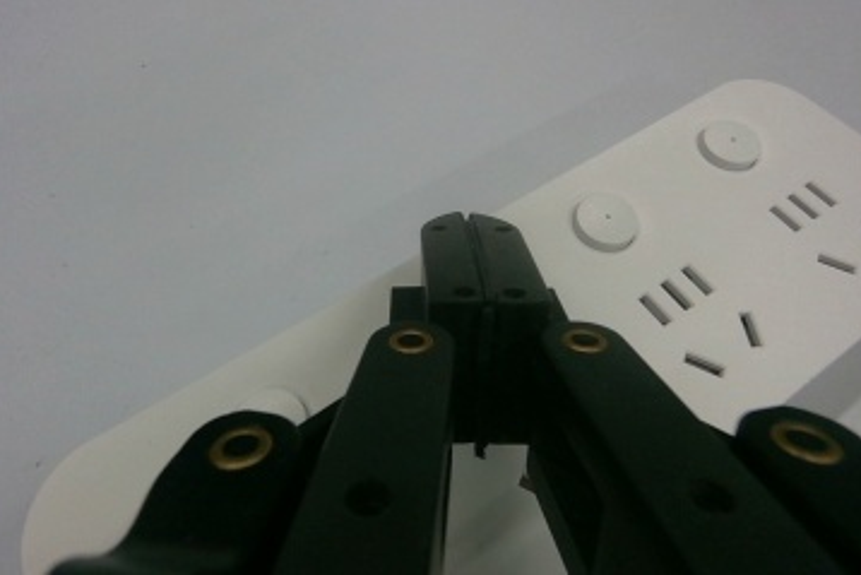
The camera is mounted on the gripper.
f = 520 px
Which side should I shove the power strip from, right or left, so it slides out of the frame across the closer side edge? left
To put the power strip dead centre, is aiming the camera a bit more to the left the correct fix? no
